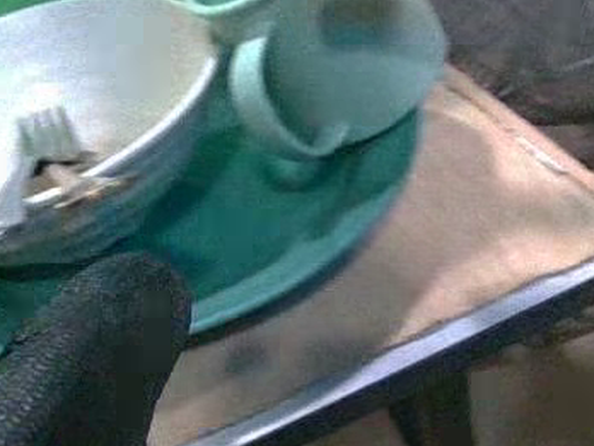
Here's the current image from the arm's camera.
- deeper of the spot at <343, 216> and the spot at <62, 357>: spot at <343, 216>
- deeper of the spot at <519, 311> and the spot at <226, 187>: spot at <226, 187>
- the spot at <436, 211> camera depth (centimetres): 25.6
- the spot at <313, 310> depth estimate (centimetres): 23.4
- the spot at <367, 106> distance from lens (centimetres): 25.0
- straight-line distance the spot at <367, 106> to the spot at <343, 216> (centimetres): 4.3
